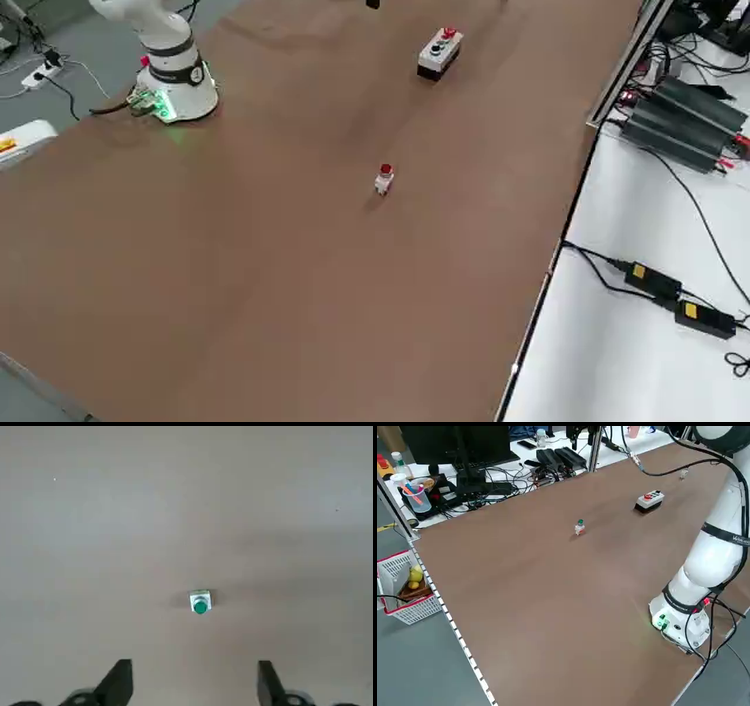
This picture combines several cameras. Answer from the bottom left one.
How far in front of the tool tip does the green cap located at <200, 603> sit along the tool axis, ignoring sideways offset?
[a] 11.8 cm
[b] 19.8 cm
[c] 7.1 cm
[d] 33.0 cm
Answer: d
